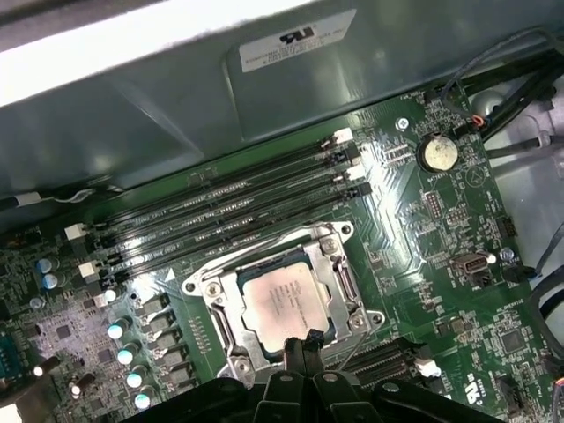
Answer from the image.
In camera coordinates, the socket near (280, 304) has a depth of 195 millimetres.
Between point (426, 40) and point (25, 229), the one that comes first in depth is point (426, 40).
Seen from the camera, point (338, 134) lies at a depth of 185 millimetres.
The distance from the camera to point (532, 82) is 217 millimetres.
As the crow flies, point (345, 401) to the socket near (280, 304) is 106 millimetres.
